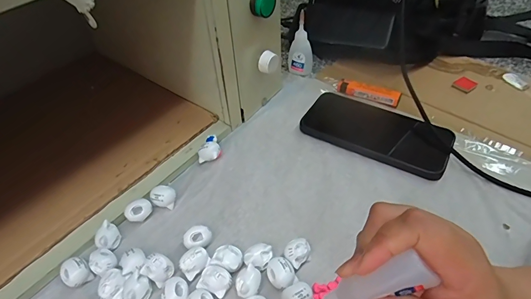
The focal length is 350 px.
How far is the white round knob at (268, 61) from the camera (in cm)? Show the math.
Opposite edges: (268, 50), (268, 73)
Actual span ≈ 2.8 cm
Apparent span = 73 − 50 = 23 px
Distance from the camera = focal length × actual span ÷ apparent span = 350 × 2.8 ÷ 23 = 42.6 cm
